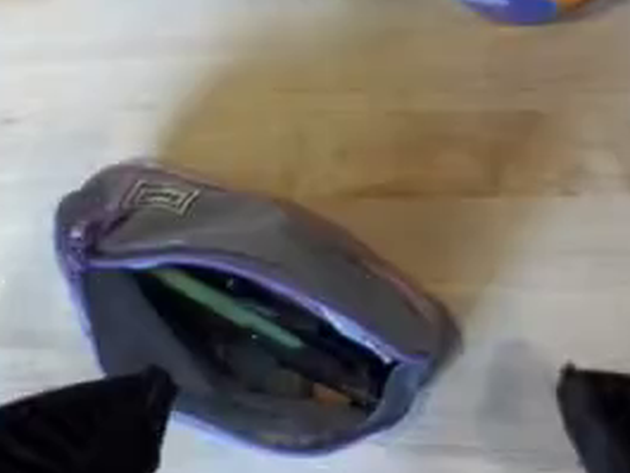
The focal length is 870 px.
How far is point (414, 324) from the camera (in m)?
0.423
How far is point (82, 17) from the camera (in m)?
0.552
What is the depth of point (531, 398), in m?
0.441
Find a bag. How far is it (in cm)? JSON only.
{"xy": [286, 276], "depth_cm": 38.5}
